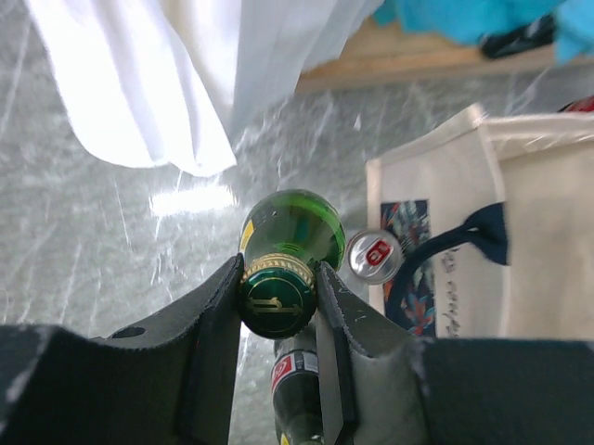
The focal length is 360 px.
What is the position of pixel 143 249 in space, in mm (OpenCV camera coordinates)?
(-194, 32, 460)

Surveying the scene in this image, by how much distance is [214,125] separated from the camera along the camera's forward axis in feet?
0.55

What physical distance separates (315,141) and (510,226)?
0.24 meters

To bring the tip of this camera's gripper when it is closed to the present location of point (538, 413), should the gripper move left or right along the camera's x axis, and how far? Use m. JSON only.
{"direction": "right", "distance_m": 0.028}

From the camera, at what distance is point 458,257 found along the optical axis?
0.895ft

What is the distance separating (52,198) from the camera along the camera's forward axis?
45.6 cm

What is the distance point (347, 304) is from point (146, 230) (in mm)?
414

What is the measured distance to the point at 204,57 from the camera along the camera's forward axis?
0.15m

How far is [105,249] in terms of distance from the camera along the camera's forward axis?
459mm

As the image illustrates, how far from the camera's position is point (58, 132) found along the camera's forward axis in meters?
0.45

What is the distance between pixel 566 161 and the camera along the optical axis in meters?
0.30

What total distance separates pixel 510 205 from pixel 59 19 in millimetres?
410

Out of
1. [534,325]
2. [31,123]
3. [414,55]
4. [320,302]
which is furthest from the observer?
[31,123]

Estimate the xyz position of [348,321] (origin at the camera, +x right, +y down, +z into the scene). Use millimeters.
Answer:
(13, 23, 87)

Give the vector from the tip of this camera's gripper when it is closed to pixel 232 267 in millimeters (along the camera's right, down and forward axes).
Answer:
(-17, -2, -15)

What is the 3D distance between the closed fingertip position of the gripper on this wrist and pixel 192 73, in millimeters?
88

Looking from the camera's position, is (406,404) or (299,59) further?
(299,59)

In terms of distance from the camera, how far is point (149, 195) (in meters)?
0.46

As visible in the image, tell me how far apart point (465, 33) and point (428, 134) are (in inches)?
11.03

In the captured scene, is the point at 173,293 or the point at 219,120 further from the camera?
the point at 173,293

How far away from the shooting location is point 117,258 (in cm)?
46.0

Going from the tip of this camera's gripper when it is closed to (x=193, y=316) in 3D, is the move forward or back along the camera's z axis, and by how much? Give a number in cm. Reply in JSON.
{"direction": "back", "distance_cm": 6.6}

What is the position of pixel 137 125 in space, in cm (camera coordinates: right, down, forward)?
(-6.9, -4.3, 15.8)

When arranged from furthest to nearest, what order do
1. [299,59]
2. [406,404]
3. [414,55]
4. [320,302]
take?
1. [414,55]
2. [299,59]
3. [320,302]
4. [406,404]

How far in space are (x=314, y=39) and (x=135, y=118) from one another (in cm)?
14.2

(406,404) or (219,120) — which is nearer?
(406,404)

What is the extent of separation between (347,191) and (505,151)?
0.23 m
